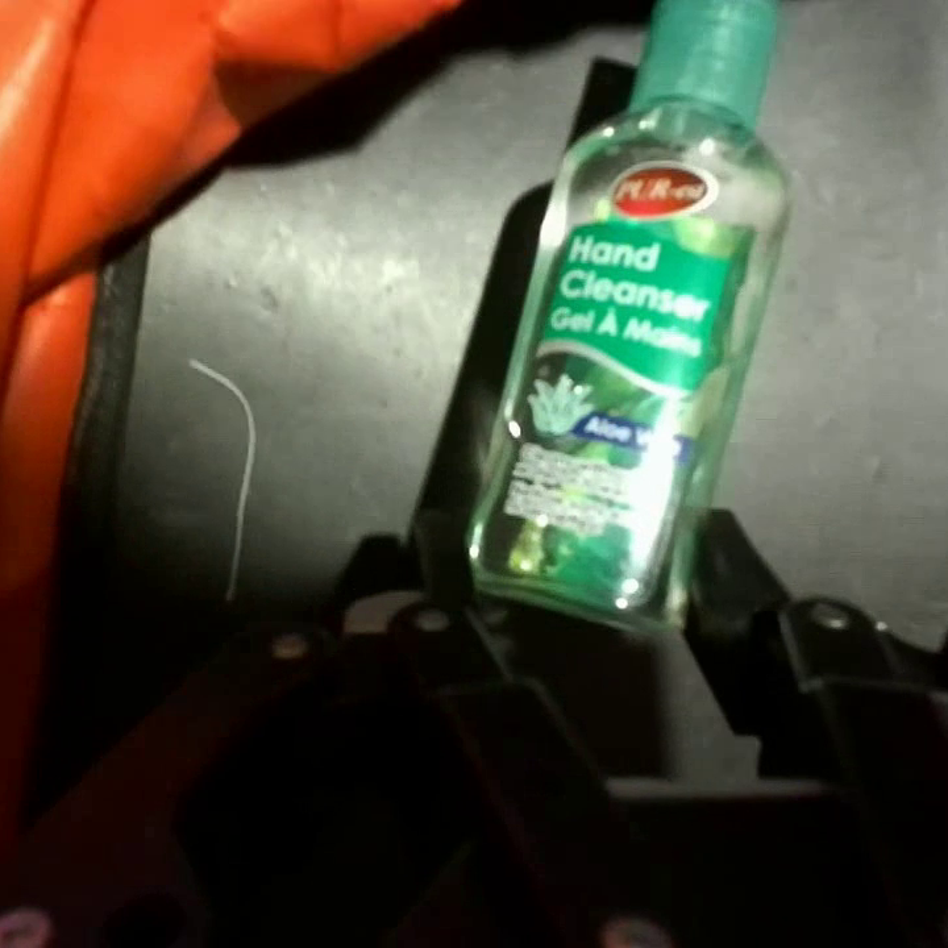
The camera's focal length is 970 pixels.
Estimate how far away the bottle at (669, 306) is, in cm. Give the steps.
Real size ≈ 3.7 cm
Edge pixels: (535, 271), (757, 330)
Size in pixels = √((757 - 535)² + (330 - 271)²) = 230 px
Depth = focal length × real size / size in pixels = 970 × 3.7 / 230 = 15.6 cm
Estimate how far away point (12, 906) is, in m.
0.08
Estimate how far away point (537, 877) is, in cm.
7.4
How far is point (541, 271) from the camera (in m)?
0.16
